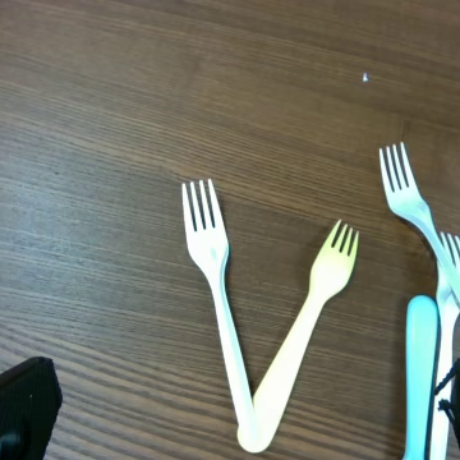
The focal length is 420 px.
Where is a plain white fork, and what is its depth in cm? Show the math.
Location: (207, 240)
Edges: (193, 183), (253, 434)
Apparent span = √((253 - 193)² + (434 - 183)²) = 258 px
Real span ≈ 16.5 cm
Distance from the camera = focal length × real span / apparent span = 420 × 16.5 / 258 = 26.9 cm
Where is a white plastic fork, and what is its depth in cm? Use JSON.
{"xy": [405, 202], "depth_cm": 30.0}
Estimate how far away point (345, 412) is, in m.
0.26
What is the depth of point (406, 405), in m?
0.27
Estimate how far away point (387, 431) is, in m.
0.27
